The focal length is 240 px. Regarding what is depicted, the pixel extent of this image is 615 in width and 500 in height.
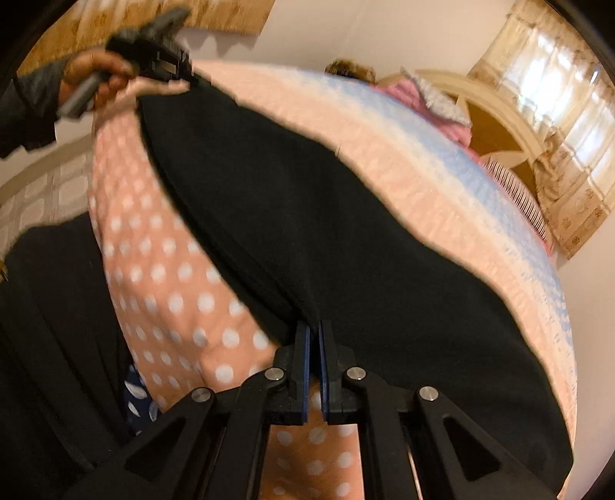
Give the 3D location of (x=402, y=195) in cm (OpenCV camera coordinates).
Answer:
(12.3, -9.3, 29.0)

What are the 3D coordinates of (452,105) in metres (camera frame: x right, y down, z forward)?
(0.821, -0.923, 0.951)

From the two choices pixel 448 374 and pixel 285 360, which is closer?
pixel 285 360

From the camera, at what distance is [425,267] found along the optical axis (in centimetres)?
17.5

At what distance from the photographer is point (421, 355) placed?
138 millimetres

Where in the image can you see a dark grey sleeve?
(29,104)

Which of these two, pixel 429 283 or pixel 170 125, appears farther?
pixel 170 125

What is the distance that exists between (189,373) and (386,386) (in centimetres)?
9.4

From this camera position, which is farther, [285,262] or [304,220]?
[304,220]

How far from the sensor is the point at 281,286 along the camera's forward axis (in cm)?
13.0

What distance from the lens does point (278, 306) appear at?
12.7 centimetres

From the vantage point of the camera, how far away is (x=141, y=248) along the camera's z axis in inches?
4.90

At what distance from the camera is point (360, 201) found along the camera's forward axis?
191 millimetres

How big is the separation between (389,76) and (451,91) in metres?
0.517

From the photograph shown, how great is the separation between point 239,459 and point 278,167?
20.2 centimetres

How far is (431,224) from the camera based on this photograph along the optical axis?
0.850ft

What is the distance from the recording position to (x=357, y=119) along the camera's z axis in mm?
444

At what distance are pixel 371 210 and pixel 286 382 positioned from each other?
0.510 ft
